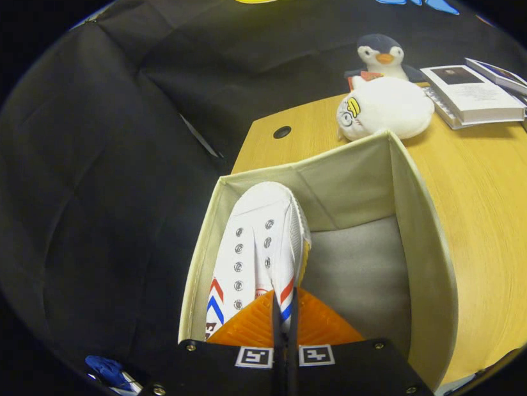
**How far is pixel <144, 253> from me, looking through this camera?**
Pixel <144, 253> lies at roughly 644 mm from the camera.

**How far is pixel <237, 150> from me, looking through this camera?**
Pixel <237, 150> lies at roughly 933 mm from the camera.

**How far is pixel <203, 272> from me, looking through this camera?**
Pixel <203, 272> lies at roughly 178 mm from the camera.

**How far is pixel <237, 122> from me, looking through this camera?**
Pixel <237, 122> lies at roughly 797 mm from the camera.

**How far is pixel <308, 136> from me, looking through this camera?**
Pixel <308, 136> lies at roughly 485 mm from the camera.

**How far is pixel <216, 165> from me, looking through this camera?**
Pixel <216, 165> lies at roughly 922 mm from the camera.

